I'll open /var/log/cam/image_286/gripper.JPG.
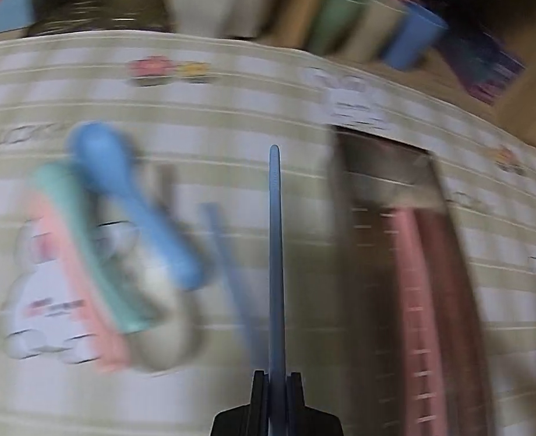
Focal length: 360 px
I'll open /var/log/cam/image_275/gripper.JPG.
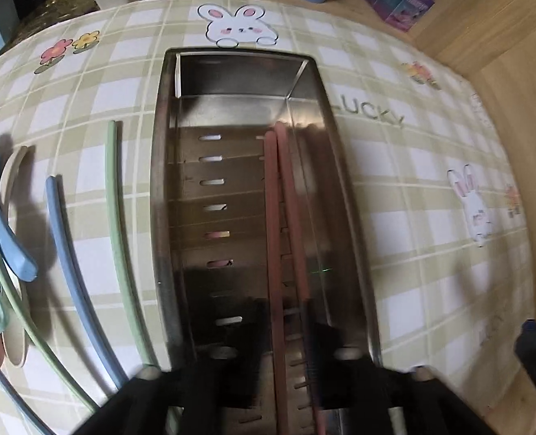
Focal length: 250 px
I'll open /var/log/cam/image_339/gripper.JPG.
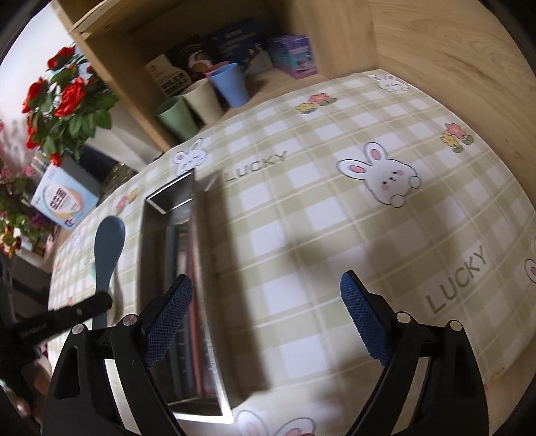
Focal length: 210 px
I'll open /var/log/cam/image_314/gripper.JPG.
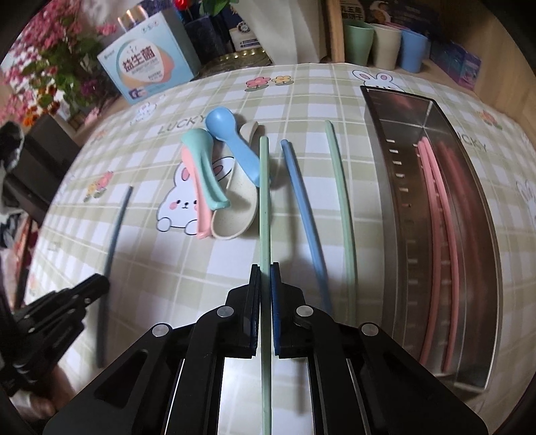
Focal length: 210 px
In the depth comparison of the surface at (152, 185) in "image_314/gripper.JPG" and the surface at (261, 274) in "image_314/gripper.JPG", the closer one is the surface at (261, 274) in "image_314/gripper.JPG".
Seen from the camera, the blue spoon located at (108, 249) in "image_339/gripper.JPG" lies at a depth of 17 cm.
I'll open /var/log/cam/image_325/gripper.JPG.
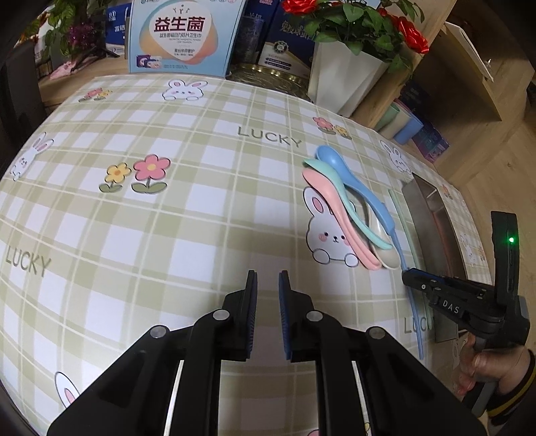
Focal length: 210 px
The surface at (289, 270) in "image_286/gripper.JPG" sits 23 cm from the camera.
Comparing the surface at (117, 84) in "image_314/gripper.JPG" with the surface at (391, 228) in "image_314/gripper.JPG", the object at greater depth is the surface at (117, 84) in "image_314/gripper.JPG".
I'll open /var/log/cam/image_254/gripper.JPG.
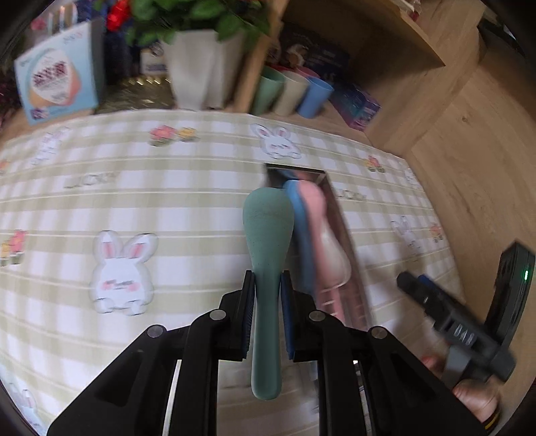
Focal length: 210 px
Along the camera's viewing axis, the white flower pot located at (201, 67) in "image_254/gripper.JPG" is 27 cm out.
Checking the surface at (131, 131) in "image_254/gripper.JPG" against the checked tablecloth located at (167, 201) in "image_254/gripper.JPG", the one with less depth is the checked tablecloth located at (167, 201) in "image_254/gripper.JPG".
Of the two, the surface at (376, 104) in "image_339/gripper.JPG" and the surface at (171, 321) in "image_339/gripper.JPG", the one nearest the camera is the surface at (171, 321) in "image_339/gripper.JPG".
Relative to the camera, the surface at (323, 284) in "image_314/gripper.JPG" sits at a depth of 13 cm.
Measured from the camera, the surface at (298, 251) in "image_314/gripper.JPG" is 15 cm away.
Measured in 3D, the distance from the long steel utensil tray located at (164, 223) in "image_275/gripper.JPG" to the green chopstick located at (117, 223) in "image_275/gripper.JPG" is 5 cm.
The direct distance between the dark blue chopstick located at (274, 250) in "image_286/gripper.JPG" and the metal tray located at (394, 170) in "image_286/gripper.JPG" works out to 18 cm.
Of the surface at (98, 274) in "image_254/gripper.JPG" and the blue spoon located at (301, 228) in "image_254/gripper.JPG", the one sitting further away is the blue spoon located at (301, 228) in "image_254/gripper.JPG".
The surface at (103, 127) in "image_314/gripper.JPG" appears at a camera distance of 41 cm.
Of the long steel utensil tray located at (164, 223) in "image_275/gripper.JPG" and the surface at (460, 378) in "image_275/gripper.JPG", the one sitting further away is the surface at (460, 378) in "image_275/gripper.JPG".
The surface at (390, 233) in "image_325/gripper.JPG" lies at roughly 22 cm from the camera.
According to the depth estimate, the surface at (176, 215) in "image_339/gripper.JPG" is 29 cm from the camera.
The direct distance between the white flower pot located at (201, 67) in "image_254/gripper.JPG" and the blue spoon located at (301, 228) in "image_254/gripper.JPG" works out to 31 cm.
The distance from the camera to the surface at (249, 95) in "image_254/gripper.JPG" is 33 cm.
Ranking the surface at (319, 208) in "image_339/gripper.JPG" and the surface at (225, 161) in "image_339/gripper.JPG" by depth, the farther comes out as the surface at (225, 161) in "image_339/gripper.JPG".
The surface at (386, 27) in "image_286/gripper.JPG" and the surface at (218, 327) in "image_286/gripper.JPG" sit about 43 cm from each other.
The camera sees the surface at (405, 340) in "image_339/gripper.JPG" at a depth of 5 cm.
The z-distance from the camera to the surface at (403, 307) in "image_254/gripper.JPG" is 26 cm.
